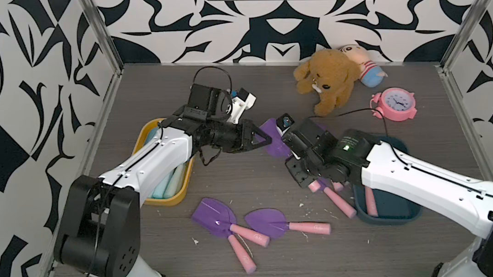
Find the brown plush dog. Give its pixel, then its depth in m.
(331, 75), 0.970 m
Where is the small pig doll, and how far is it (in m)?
(372, 75), 1.119 m
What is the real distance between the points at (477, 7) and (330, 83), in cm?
53.8
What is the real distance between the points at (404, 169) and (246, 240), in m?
0.492
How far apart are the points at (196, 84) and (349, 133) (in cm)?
33.0
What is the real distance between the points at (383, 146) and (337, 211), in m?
0.407
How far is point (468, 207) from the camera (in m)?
0.453
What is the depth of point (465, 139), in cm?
105.1
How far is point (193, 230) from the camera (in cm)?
86.7
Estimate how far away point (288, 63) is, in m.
1.263
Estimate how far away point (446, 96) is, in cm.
116.0
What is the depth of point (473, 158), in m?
1.012
